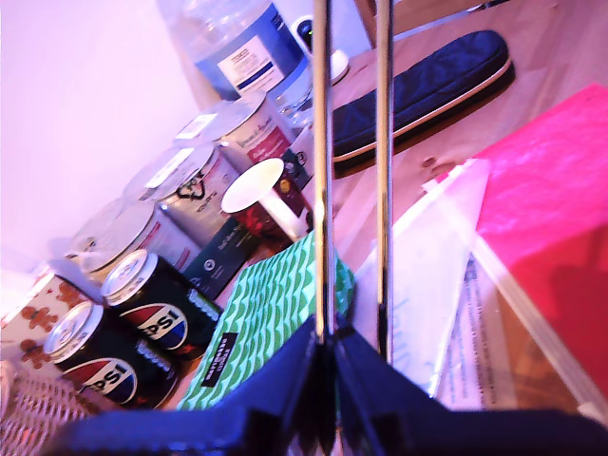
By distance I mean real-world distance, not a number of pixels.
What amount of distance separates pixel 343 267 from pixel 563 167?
0.614 ft

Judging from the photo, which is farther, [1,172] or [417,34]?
[417,34]

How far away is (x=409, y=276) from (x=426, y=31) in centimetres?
51.0

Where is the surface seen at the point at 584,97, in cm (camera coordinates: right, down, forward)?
(23.8, -11.8, 37.4)

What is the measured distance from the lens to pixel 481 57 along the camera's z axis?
448 millimetres

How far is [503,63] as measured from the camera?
17.55 inches

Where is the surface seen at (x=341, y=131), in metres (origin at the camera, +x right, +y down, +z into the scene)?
(0.037, -0.120, 0.506)

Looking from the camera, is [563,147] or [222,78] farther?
[222,78]

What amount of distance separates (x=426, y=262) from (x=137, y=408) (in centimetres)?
30.2

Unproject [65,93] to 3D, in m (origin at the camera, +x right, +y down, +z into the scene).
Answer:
(-0.327, -0.186, 0.576)

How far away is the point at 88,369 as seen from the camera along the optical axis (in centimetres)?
37.4

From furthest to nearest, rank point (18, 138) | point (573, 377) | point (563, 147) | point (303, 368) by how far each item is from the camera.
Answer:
point (18, 138)
point (563, 147)
point (573, 377)
point (303, 368)

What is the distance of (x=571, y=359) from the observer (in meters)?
0.238

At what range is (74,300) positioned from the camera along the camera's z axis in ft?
1.659

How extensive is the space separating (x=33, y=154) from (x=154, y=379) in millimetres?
353

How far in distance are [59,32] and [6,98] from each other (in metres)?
0.112

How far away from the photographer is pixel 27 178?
21.87 inches

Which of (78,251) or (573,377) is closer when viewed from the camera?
(573,377)

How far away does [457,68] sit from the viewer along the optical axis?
0.457 metres

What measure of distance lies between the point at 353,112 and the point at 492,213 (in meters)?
0.237

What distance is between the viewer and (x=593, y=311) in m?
0.249

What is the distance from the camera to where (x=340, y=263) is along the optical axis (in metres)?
0.363

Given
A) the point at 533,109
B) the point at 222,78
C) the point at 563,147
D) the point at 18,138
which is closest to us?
the point at 563,147
